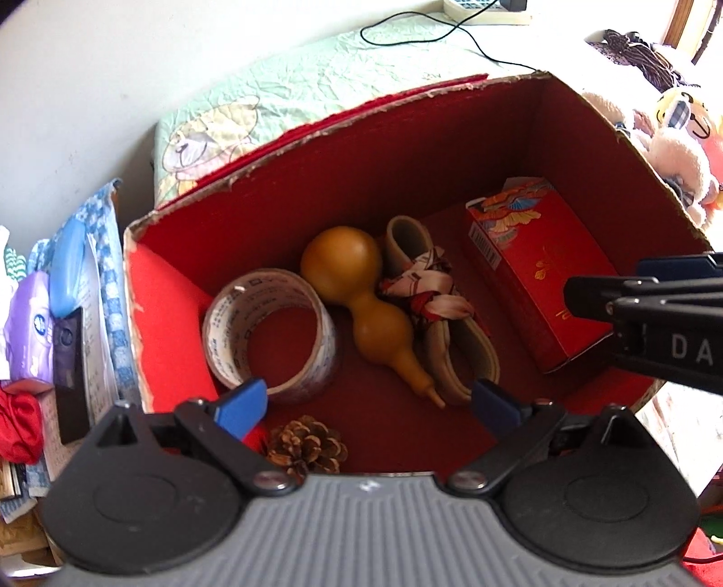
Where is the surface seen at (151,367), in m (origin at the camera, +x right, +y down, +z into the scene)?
(-0.104, 0.032, 0.132)

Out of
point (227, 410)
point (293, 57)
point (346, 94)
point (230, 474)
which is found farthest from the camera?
point (293, 57)

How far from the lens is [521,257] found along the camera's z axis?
0.711ft

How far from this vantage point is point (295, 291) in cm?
23.1

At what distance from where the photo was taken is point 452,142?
0.692 feet

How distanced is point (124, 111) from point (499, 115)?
560mm

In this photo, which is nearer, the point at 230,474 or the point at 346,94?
the point at 230,474

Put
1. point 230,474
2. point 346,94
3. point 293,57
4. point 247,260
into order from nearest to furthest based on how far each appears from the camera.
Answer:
point 230,474, point 247,260, point 346,94, point 293,57

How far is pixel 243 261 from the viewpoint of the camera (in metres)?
0.231

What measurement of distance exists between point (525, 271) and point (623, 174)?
0.324 feet

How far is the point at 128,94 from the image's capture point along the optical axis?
355 mm

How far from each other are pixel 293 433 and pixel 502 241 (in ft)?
0.623

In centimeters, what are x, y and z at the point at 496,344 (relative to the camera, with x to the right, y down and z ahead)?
(9.2, 3.3, 23.7)

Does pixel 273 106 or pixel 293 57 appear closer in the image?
pixel 273 106

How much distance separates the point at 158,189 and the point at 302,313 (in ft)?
0.921

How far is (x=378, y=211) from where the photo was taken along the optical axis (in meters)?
0.249

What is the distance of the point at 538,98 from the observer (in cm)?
19.3

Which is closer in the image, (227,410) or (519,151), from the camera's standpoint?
(227,410)

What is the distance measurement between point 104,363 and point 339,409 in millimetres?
279

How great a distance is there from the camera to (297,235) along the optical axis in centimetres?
23.3

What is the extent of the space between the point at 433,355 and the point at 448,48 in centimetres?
47.1

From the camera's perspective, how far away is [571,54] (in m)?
0.391

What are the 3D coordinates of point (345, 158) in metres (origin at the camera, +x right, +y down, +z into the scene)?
(-0.016, -0.084, 0.188)
